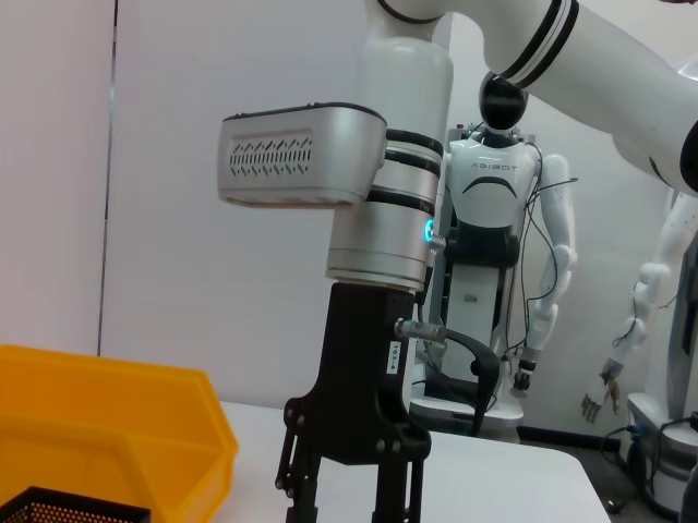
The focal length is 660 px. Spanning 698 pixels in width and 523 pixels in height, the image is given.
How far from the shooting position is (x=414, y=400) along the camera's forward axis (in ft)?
7.949

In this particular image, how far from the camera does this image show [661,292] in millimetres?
2299

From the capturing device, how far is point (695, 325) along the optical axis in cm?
244.9

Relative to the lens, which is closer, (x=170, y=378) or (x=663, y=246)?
(x=170, y=378)

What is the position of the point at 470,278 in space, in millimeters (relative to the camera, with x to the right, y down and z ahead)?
(485, 53, 2498)

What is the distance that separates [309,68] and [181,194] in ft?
0.717

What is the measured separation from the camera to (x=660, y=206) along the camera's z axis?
271.1 cm

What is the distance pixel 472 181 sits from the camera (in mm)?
2326

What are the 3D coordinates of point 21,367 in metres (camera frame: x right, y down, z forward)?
(-0.270, 0.088, 0.566)

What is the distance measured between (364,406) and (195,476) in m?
0.248

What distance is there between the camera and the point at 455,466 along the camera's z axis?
706mm

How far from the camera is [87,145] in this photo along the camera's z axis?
2.550ft

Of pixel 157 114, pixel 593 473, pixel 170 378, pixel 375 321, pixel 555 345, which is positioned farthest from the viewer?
pixel 555 345

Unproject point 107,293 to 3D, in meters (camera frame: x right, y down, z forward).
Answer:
(-0.295, 0.037, 0.842)

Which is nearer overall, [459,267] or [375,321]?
[375,321]

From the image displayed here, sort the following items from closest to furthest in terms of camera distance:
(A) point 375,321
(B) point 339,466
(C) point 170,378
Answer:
(A) point 375,321
(C) point 170,378
(B) point 339,466

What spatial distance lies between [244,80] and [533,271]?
2.086 m

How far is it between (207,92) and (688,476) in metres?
2.159

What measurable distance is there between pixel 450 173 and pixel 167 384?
1963mm

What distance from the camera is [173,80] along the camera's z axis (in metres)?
0.807

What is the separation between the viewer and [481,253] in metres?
2.398

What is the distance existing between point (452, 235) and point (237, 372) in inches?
68.44

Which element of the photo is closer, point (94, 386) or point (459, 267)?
point (94, 386)
